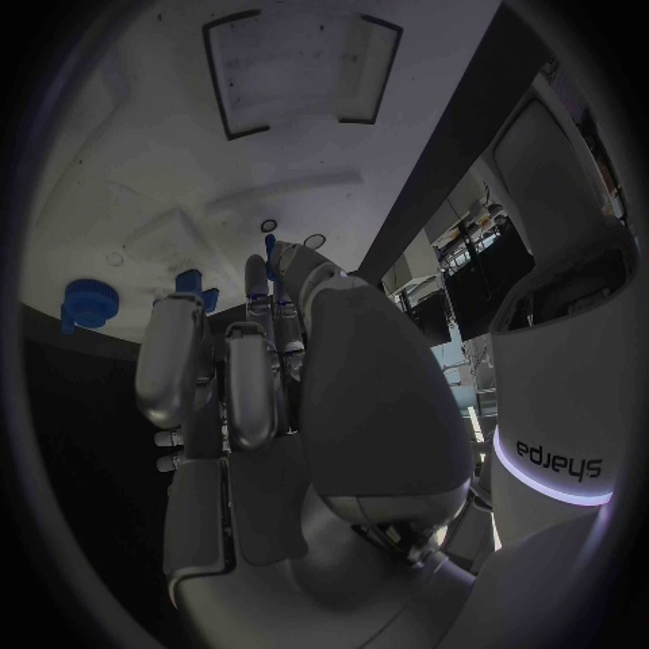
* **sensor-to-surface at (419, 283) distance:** 141.7 centimetres
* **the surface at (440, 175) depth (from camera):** 12.8 centimetres
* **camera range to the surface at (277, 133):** 7.3 centimetres
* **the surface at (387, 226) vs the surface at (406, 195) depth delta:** 4.3 centimetres
